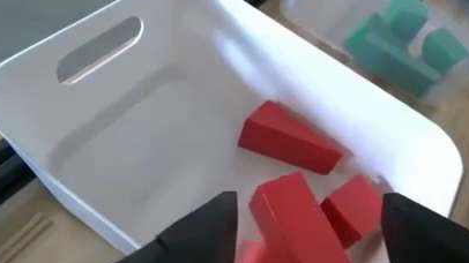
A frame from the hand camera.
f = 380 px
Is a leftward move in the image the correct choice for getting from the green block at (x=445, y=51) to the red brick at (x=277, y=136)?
Yes.
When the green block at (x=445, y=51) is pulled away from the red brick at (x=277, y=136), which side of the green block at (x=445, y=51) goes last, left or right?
Left.
